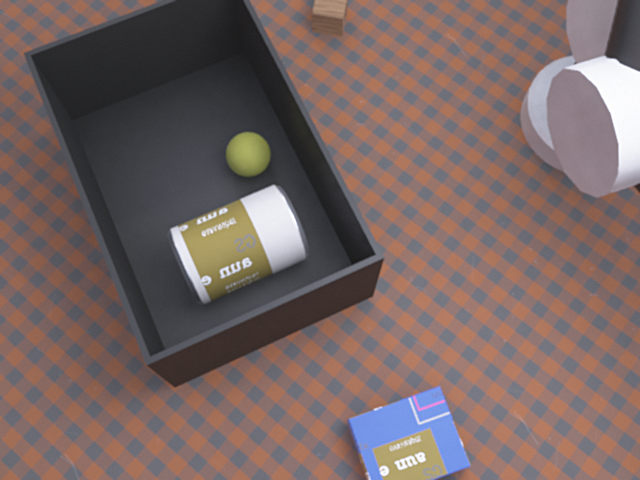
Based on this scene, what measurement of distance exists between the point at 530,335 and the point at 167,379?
0.331 m

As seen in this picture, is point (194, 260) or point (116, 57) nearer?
point (194, 260)

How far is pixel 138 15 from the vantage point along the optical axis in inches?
25.78

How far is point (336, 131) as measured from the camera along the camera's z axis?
2.462 ft

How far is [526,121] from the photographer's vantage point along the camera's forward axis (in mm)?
733

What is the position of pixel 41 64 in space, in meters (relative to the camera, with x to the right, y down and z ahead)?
(-0.248, -0.156, 0.655)

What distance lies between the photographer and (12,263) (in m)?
0.702

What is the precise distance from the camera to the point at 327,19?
0.763 meters

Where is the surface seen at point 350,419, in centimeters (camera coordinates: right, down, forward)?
(2.6, 15.4, 62.9)

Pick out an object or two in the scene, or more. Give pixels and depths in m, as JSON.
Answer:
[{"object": "block", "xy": [329, 16], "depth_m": 0.758}, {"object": "ball", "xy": [248, 154], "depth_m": 0.694}]

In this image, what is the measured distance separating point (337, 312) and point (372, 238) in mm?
124

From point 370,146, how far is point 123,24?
0.262 m

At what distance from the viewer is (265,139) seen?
744 mm

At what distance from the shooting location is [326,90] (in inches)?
30.16

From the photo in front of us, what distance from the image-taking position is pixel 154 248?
705 millimetres

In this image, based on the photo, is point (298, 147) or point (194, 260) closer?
point (194, 260)

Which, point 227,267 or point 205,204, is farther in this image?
point 205,204

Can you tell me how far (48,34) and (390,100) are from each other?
0.372 meters
